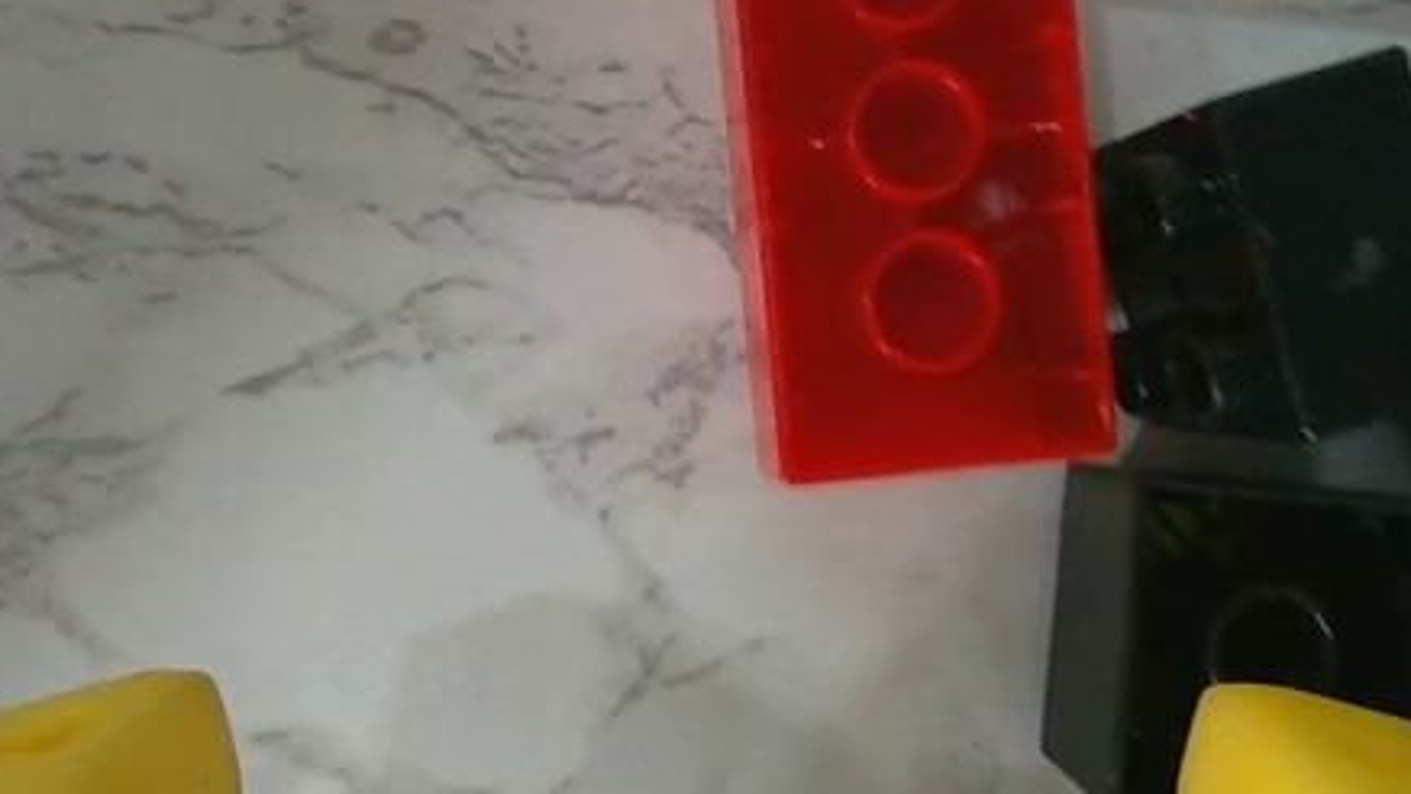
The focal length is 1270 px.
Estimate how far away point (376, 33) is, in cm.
13.5
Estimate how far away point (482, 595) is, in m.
0.135
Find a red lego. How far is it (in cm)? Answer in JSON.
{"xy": [899, 33], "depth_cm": 11.8}
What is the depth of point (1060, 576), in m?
0.134
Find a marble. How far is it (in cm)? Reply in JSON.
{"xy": [208, 288], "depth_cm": 13.3}
